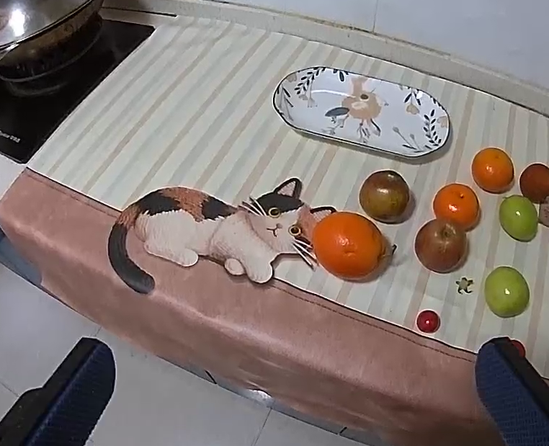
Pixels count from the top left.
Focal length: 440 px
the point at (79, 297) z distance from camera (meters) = 0.653
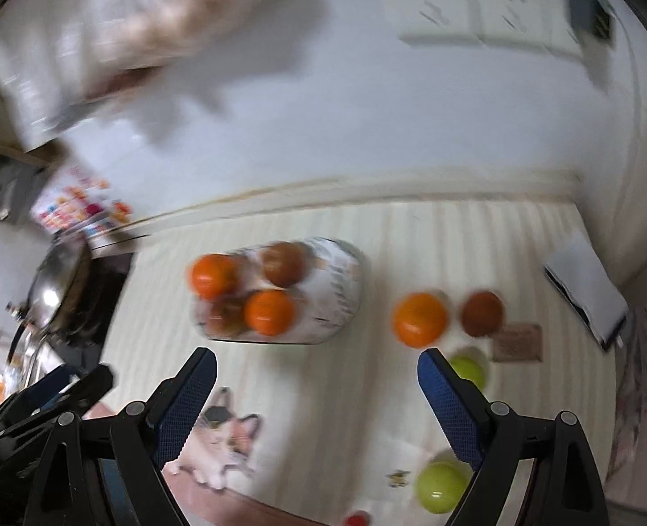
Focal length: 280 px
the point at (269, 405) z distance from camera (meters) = 0.317
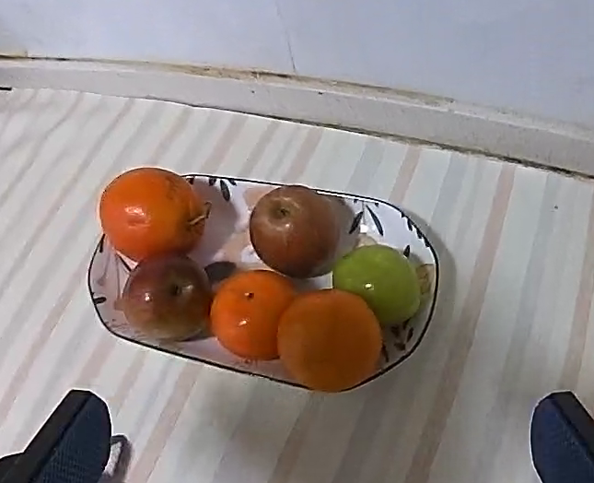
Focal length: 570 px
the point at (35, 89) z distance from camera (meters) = 0.647
